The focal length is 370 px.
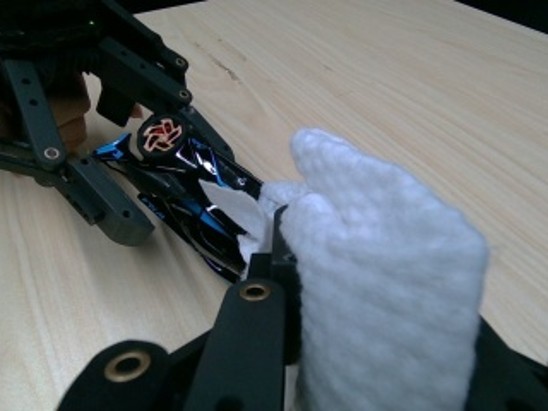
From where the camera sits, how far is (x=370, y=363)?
0.206 feet

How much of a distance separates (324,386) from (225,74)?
306 millimetres

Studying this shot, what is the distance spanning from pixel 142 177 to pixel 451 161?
0.194 metres

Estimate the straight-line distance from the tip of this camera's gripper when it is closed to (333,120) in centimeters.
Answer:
18.4

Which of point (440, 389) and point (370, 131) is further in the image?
point (370, 131)

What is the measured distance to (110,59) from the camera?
190 millimetres

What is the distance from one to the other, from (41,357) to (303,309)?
0.454 ft

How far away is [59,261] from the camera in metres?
0.193

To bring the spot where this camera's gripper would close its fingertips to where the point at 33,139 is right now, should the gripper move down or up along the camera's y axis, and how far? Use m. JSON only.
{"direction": "up", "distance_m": 0.032}

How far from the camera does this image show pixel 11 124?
0.525 feet

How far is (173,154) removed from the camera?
162 mm

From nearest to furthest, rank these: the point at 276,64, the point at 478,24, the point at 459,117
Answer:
the point at 459,117
the point at 276,64
the point at 478,24

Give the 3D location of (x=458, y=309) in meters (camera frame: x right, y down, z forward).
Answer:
(0.029, 0.016, 0.057)

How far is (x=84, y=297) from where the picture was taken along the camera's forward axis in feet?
0.586

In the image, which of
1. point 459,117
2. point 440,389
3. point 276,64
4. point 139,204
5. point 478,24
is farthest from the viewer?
point 478,24

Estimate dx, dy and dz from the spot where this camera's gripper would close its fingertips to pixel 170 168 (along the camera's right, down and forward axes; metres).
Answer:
(-0.057, -0.022, 0.051)

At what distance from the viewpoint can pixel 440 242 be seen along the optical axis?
0.060 metres

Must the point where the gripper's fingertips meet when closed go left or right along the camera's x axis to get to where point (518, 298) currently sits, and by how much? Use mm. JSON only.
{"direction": "right", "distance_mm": 104}

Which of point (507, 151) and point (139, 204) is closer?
point (139, 204)

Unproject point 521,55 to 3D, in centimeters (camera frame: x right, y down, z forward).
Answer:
(24.3, -14.7, 35.5)

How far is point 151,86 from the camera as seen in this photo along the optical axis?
0.631ft

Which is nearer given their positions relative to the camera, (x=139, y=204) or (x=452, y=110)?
(x=139, y=204)

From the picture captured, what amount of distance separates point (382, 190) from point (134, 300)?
14.4 cm

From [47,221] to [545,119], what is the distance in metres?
0.351

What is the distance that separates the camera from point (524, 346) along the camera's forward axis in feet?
0.517

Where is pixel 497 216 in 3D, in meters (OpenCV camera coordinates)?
(0.129, 0.006, 0.210)

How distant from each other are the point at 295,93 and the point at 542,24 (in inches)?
57.39
